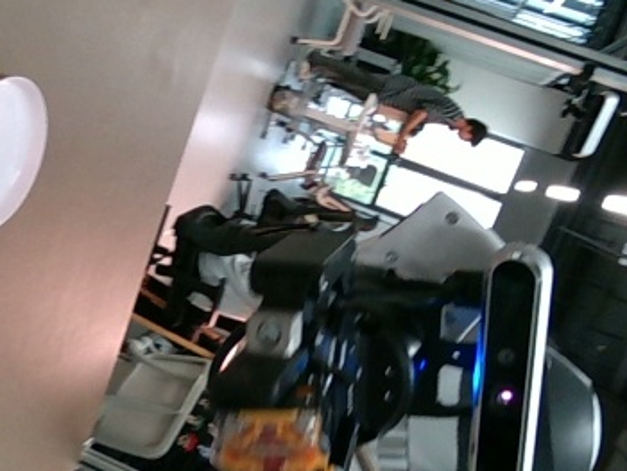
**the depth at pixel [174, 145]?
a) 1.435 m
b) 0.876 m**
a

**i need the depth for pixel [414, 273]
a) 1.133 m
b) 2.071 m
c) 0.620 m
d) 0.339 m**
d

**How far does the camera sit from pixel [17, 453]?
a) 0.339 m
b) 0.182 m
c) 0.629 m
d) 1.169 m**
d

